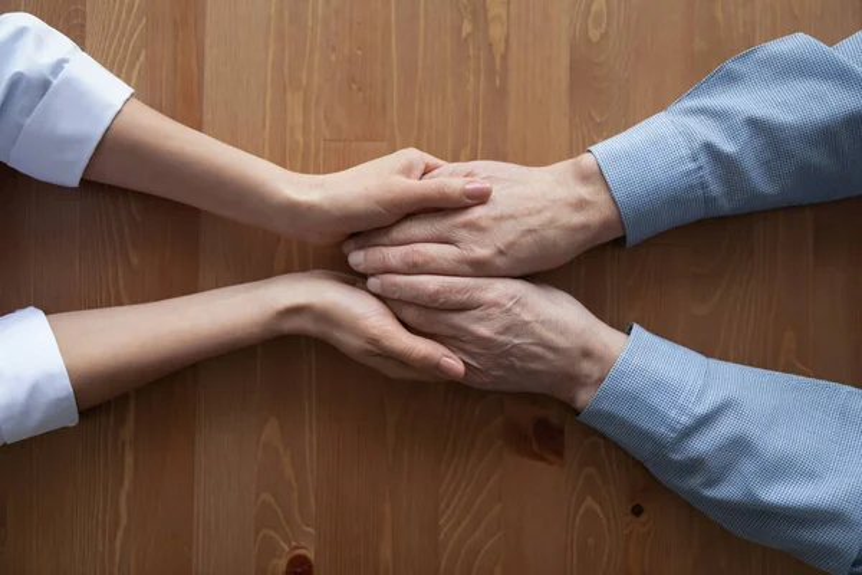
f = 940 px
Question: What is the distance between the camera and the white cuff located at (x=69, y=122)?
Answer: 0.744 meters

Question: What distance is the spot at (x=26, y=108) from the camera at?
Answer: 0.739 meters

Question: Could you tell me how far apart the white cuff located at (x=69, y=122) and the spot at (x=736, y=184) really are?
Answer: 0.541 meters

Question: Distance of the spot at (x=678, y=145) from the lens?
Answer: 0.768 meters

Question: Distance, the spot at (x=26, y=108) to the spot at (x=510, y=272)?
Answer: 0.406 meters

